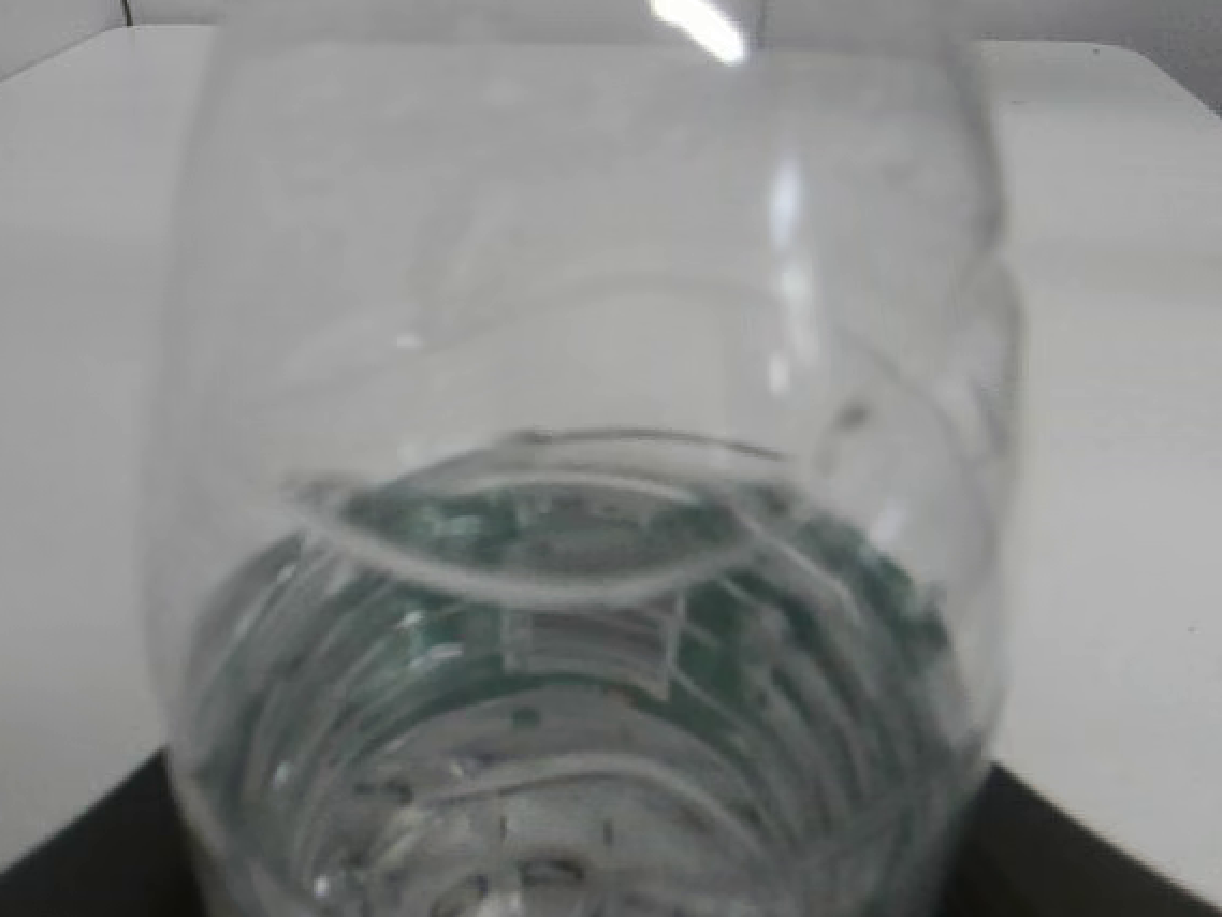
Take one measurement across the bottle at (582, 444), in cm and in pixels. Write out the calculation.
Real size ~ 21.2 cm
Opposite edges: (151, 444), (1010, 444)
Size in the image = 1010 - 151 = 859 px
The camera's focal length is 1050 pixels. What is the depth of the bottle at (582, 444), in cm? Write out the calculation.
Depth = focal length * real size / size in the image = 1050 * 21.2 / 859 = 25.9 cm
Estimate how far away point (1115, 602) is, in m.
0.22
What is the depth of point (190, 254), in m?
0.34
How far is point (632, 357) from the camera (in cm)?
28.6
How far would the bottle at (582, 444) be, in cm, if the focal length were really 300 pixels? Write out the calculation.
Depth = focal length * real size / size in the image = 300 * 21.2 / 859 = 7.4 cm
